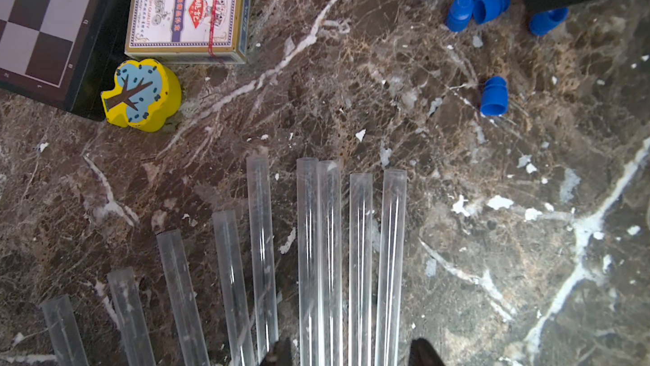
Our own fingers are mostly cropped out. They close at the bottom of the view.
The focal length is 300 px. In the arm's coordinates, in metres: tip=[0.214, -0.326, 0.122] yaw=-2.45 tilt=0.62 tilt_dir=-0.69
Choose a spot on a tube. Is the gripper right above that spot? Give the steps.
Tube: pixel (393, 175)
Going straight down, the gripper lands at: (368, 285)
Error right in the picture ≈ 0.018 m
Error up in the picture ≈ 0.069 m
Picture right, in the arm's axes = (cos(yaw), sin(yaw)) = (cos(-2.45), sin(-2.45)) = (-0.770, -0.638)
Picture up, in the arm's axes = (-sin(yaw), cos(yaw)) = (0.638, -0.770)
Move = error right × picture right + error up × picture up = 0.018 × (-0.770, -0.638) + 0.069 × (0.638, -0.770) = (0.030, -0.065) m
Target = tip + move = (0.214, -0.326) + (0.030, -0.065) = (0.244, -0.391) m
Distance to move = √(0.030² + (-0.065)²) = 0.072 m
Lined up (within 0.02 m)? 0.072 ≥ 0.02, so no
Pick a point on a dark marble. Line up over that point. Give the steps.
Dark marble: pixel (603, 336)
Going straight down, the gripper lands at: (368, 285)
Error right in the picture ≈ 0.141 m
Error up in the picture ≈ -0.024 m
Picture right, in the arm's axes = (cos(yaw), sin(yaw)) = (cos(-2.45), sin(-2.45)) = (-0.770, -0.638)
Picture up, in the arm's axes = (-sin(yaw), cos(yaw)) = (0.638, -0.770)
Move = error right × picture right + error up × picture up = 0.141 × (-0.770, -0.638) + (-0.024) × (0.638, -0.770) = (-0.124, -0.071) m
Target = tip + move = (0.214, -0.326) + (-0.124, -0.071) = (0.090, -0.397) m
Distance to move = √((-0.124)² + (-0.071)²) = 0.143 m
Lined up before moving (within 0.02 m)? 0.143 ≥ 0.02, so no
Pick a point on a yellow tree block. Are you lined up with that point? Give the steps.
Yellow tree block: pixel (144, 100)
Going straight down, the gripper lands at: (368, 285)
Error right in the picture ≈ -0.161 m
Error up in the picture ≈ 0.123 m
Picture right, in the arm's axes = (cos(yaw), sin(yaw)) = (cos(-2.45), sin(-2.45)) = (-0.770, -0.638)
Picture up, in the arm's axes = (-sin(yaw), cos(yaw)) = (0.638, -0.770)
Move = error right × picture right + error up × picture up = -0.161 × (-0.770, -0.638) + 0.123 × (0.638, -0.770) = (0.202, 0.008) m
Target = tip + move = (0.214, -0.326) + (0.202, 0.008) = (0.416, -0.318) m
Distance to move = √(0.202² + 0.008²) = 0.202 m
Lined up (within 0.02 m)? 0.202 ≥ 0.02, so no
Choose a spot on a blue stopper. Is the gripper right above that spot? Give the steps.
Blue stopper: pixel (546, 21)
Going straight down, the gripper lands at: (368, 285)
Error right in the picture ≈ 0.116 m
Error up in the picture ≈ 0.156 m
Picture right, in the arm's axes = (cos(yaw), sin(yaw)) = (cos(-2.45), sin(-2.45)) = (-0.770, -0.638)
Picture up, in the arm's axes = (-sin(yaw), cos(yaw)) = (0.638, -0.770)
Move = error right × picture right + error up × picture up = 0.116 × (-0.770, -0.638) + 0.156 × (0.638, -0.770) = (0.010, -0.194) m
Target = tip + move = (0.214, -0.326) + (0.010, -0.194) = (0.224, -0.520) m
Distance to move = √(0.010² + (-0.194)²) = 0.194 m
Lined up (within 0.02 m)? 0.194 ≥ 0.02, so no
